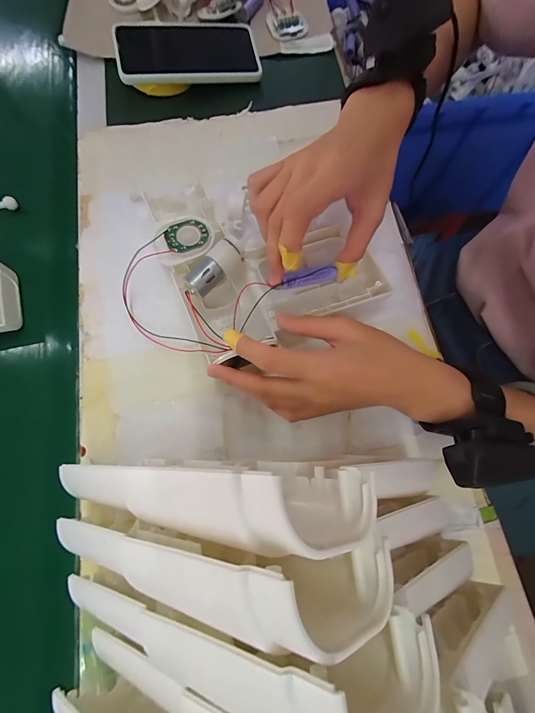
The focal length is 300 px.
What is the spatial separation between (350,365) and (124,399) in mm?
200

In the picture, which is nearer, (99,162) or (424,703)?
(424,703)

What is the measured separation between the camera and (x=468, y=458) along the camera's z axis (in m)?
0.198

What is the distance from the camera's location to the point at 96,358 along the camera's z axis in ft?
0.932

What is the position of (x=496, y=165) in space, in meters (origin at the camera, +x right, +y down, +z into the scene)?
(0.412, -0.343, 0.538)

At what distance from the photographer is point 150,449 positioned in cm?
25.7

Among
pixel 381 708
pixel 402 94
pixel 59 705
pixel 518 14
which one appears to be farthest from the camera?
pixel 518 14

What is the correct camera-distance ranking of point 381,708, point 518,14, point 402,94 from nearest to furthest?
point 381,708
point 402,94
point 518,14

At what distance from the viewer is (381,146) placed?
216 millimetres

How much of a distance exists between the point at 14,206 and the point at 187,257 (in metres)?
0.247

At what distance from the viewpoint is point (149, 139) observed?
0.356 m

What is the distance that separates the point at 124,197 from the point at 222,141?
0.440 feet

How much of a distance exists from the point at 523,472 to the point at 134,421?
29.4 centimetres

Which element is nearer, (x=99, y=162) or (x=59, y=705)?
(x=59, y=705)

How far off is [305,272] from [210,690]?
24.2 cm

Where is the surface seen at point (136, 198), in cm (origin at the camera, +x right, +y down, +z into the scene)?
(-14.3, -17.2, 32.7)

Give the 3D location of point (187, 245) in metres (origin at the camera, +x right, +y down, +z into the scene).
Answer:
(-0.073, -0.102, 0.276)

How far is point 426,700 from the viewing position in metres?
0.104

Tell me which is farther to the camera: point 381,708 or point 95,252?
point 95,252

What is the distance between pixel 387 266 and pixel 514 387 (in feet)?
0.521

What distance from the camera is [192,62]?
39.4 centimetres

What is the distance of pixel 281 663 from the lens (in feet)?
0.289

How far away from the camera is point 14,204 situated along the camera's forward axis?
1.139 feet
